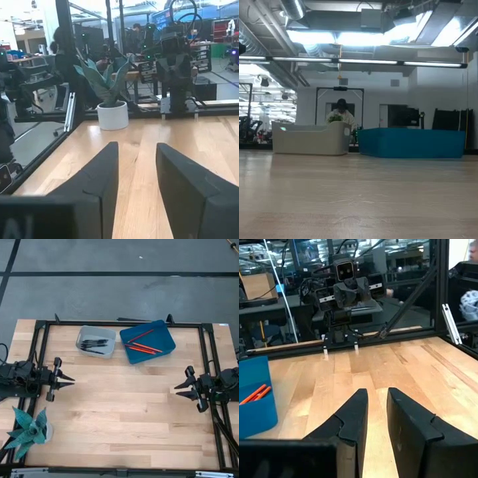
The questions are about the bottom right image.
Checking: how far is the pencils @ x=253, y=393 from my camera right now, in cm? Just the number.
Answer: 50.2
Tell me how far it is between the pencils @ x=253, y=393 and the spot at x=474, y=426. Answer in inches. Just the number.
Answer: 18.1
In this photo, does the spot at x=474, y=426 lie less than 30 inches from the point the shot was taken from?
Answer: yep
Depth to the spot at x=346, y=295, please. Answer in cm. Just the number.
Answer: 53.1
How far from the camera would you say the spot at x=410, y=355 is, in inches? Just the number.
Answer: 25.3
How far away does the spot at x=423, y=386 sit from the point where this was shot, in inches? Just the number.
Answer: 18.4
